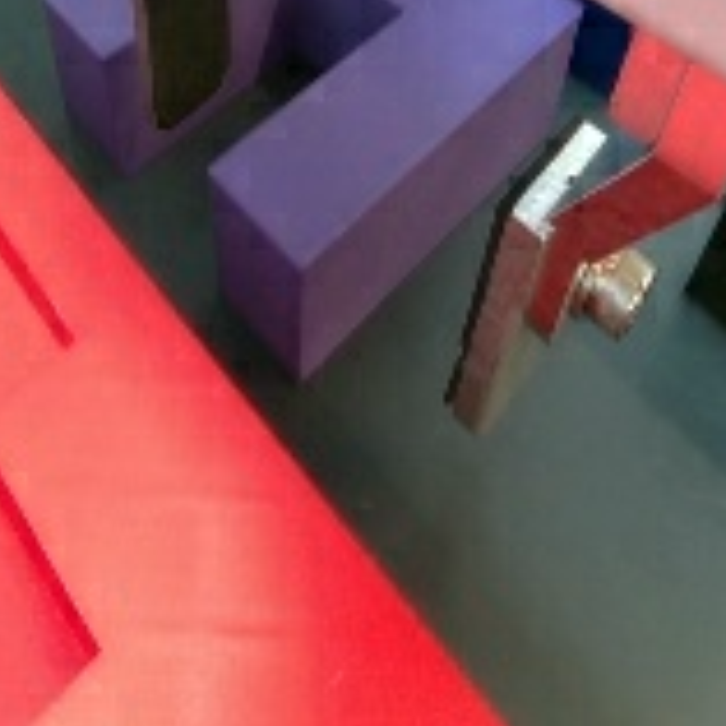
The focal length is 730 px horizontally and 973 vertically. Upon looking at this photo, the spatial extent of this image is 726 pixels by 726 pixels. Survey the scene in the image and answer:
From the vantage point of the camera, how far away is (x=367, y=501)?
155mm

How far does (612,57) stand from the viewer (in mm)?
216

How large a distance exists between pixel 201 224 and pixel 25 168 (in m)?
0.07

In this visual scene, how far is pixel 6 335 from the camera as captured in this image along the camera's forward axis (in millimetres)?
112

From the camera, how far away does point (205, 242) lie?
18.4 centimetres

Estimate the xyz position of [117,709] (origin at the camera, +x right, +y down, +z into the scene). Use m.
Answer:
(-0.028, 0.030, 0.079)

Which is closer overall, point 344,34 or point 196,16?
point 196,16

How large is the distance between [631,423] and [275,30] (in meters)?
0.13

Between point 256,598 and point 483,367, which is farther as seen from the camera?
point 483,367

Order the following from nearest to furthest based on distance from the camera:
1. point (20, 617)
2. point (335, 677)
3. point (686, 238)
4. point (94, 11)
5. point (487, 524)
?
point (335, 677), point (20, 617), point (487, 524), point (94, 11), point (686, 238)

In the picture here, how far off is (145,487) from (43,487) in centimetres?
1.3

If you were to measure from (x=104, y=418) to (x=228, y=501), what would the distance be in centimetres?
2.0

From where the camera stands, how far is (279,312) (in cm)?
15.8

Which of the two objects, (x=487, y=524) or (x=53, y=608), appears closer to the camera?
(x=53, y=608)

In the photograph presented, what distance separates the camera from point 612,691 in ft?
0.47

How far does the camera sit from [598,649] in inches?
5.72

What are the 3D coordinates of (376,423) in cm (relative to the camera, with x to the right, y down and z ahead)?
(0.3, 1.0, 16.4)

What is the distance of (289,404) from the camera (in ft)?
0.54

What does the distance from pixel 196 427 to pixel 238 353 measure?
0.07m

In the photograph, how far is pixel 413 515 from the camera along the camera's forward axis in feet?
0.51

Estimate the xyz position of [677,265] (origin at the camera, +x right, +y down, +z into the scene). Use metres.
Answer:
(0.079, -0.019, 0.194)

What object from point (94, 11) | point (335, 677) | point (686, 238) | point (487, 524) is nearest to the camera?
point (335, 677)

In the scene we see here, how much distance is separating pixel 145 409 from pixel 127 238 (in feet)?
0.31
